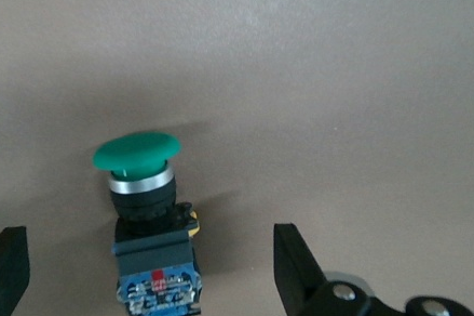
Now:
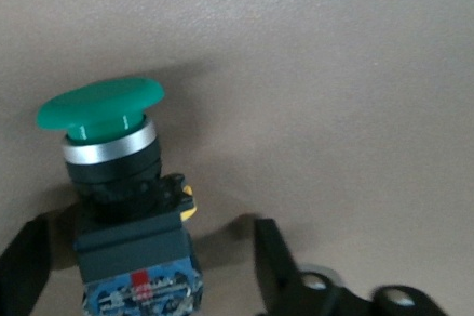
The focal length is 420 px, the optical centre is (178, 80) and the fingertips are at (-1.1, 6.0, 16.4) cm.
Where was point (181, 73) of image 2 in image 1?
[193, 129]
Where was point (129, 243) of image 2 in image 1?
[151, 250]
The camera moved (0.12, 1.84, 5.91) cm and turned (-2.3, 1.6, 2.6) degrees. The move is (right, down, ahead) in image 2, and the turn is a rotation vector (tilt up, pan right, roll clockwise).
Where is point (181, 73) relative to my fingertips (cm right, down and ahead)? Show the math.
Same point in image 1: (193, 129)
Lens distortion: small
With the camera's turn undone = (193, 129) rotated by (2.3, -1.6, -2.6) degrees = (183, 111)
Parallax in y = 111 - 73 = 38 px
Pixels from centre = 111 - 80 = 31 px
Depth = (focal length * move down - pixels from centre * move ahead) / parallax = (420 * 1.84 - 31 * 5.91) / 38 = (772.8 - 183.21) / 38 = 589.59 / 38 = 15.5 cm
Right of the camera = (x - centre x) * depth / focal length = (181 - 178) * 15.5 / 420 = 0.1 cm
Down from the camera = (y - centre y) * depth / focal length = (73 - 80) * 15.5 / 420 = -0.3 cm
Offset = (right, down, depth) - fingertips = (0.1, -0.3, 15.5) - (-1.1, 6.0, 16.4) = (1.2, -6.3, -0.9) cm
Is that point where the fingertips would close? no
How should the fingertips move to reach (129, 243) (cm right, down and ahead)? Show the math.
Same point in image 1: (151, 250)
Lens distortion: small
With the camera's turn undone = (151, 250) rotated by (2.3, -1.6, -2.6) degrees = (147, 232)
Parallax in x = 147 - 129 = 18 px
Pixels from centre = 147 - 178 = -31 px
Depth = (focal length * move right - pixels from centre * move ahead) / parallax = (420 * 0.12 - (-31) * 5.91) / 18 = (50.4 - (-183.21)) / 18 = 233.61 / 18 = 13.0 cm
Right of the camera = (x - centre x) * depth / focal length = (129 - 178) * 13.0 / 420 = -1.5 cm
Down from the camera = (y - centre y) * depth / focal length = (243 - 80) * 13.0 / 420 = 5.0 cm
Offset = (right, down, depth) - fingertips = (-1.5, 5.0, 13.0) - (-1.1, 6.0, 16.4) = (-0.4, -1.0, -3.4) cm
Is that point where the fingertips would close? maybe
